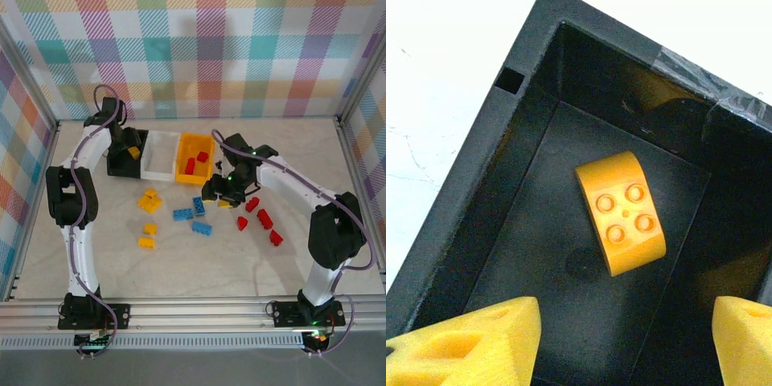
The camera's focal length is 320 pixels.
[request] Give the straight-line distance between the open black bin located at (477, 185) and the tool tip. Answer in a sentence.
[reply] I'd put it at 5.9 cm.
